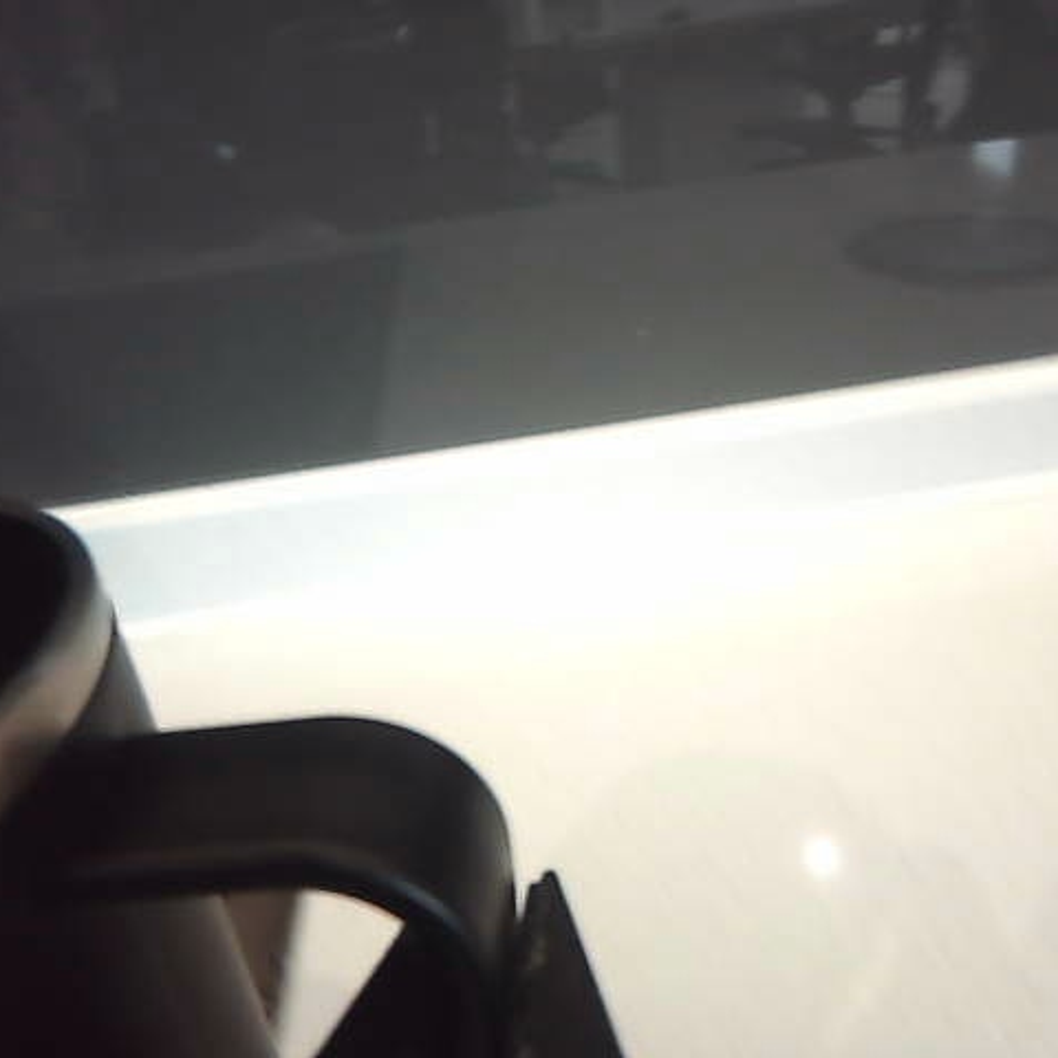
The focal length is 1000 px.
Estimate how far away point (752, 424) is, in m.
0.424
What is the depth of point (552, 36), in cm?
36.3
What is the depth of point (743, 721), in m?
0.341
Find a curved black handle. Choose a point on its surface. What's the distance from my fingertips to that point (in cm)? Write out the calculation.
Where the fingertips would meet: at (503, 916), depth ~ 9.6 cm
Curved black handle: at (360, 810), depth ~ 7.7 cm
Forward = object depth - fingertip depth = 7.7 - 9.6 = -1.9 cm
Right of the fingertips ~ -0.9 cm
Down from the fingertips ~ -1.5 cm
Straight-line distance = sqrt(forward**2 + right**2 + down**2) = sqrt((-1.9)**2 + (-0.9)**2 + (-1.5)**2) = 2.6 cm
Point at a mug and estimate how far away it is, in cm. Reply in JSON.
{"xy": [62, 843], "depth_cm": 7.4}
